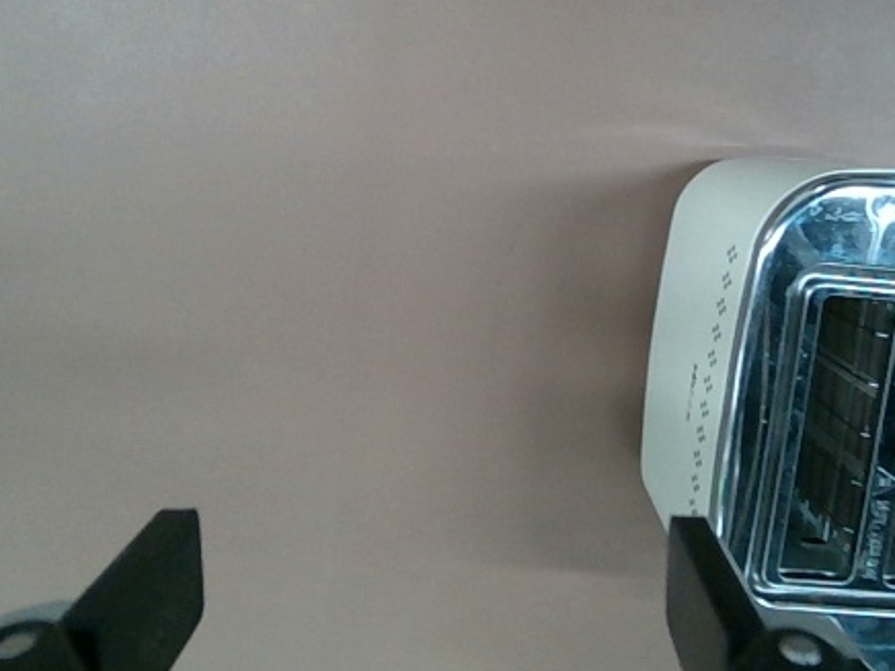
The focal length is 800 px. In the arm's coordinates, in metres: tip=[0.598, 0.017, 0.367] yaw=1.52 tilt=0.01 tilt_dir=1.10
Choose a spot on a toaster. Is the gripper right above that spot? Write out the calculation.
Toaster: pixel (861, 327)
Spot straight below the gripper: (464, 266)
Error right in the image ~ 0.186 m
Error up in the image ~ -0.006 m
Image right, in the arm's axes = (cos(yaw), sin(yaw)) = (cos(1.52), sin(1.52)) = (0.051, 0.999)
Image up, in the arm's axes = (-sin(yaw), cos(yaw)) = (-0.999, 0.051)
Move = error right * image right + error up * image up = 0.186 * (0.051, 0.999) + (-0.006) * (-0.999, 0.051) = (0.015, 0.186) m
Goal = tip + move = (0.598, 0.017) + (0.015, 0.186) = (0.613, 0.203) m
Distance to move = sqrt(0.015**2 + 0.186**2) = 0.187 m
Lined up (within 0.02 m)? 0.187 >= 0.02, so no
